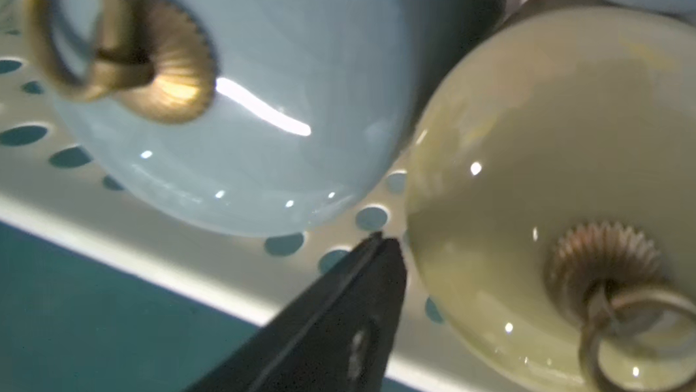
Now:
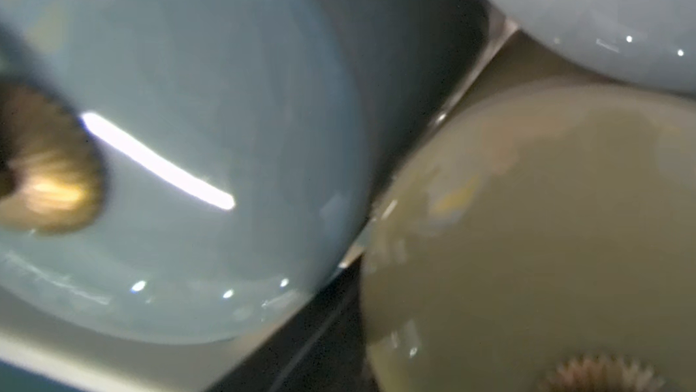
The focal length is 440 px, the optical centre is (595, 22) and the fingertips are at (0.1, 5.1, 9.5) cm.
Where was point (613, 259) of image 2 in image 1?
[618, 145]
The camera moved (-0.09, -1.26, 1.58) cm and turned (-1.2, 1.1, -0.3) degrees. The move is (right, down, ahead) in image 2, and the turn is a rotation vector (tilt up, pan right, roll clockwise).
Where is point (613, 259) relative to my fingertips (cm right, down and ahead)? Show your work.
Match in image 1: (618, 145)
Lens distortion: small
Corrected for the turn = (618, 145) rotated by (1.2, -1.1, 0.3) degrees = (609, 135)
Parallax in y = 135 - 259 = -124 px
Pixels from centre = 135 - 22 = 113 px
Depth = (focal length · move down - pixels from centre · move ahead) / parallax = (440 · (-1.26) - 113 · 1.58) / (-124) = (-554.4 - 178.54) / (-124) = -732.94 / (-124) = 5.9 cm
Right of the camera ≈ 0.2 cm
Down from the camera ≈ 3.0 cm
From the fingertips = (right, down, depth) - fingertips = (0.2, 3.0, 5.9) - (0.1, 5.1, 9.5) = (0.1, -2.1, -3.6) cm
Would closing now pinch that exact spot? no
